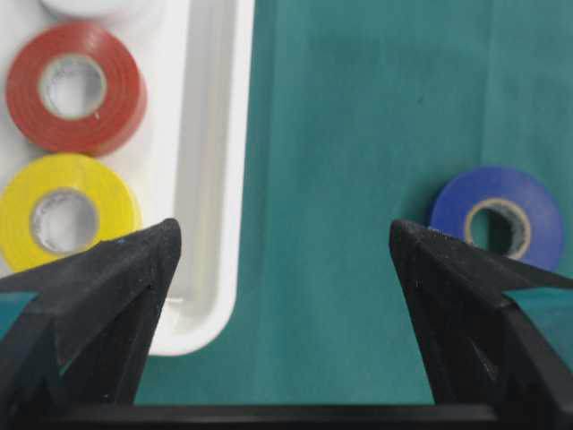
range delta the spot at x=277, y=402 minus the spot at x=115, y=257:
0.195 meters
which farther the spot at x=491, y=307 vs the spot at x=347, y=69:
The spot at x=347, y=69
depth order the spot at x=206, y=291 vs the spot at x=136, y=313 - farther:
The spot at x=206, y=291
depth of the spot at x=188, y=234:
0.328 meters
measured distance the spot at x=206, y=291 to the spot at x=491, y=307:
0.214 meters
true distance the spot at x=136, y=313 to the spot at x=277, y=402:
0.201 meters
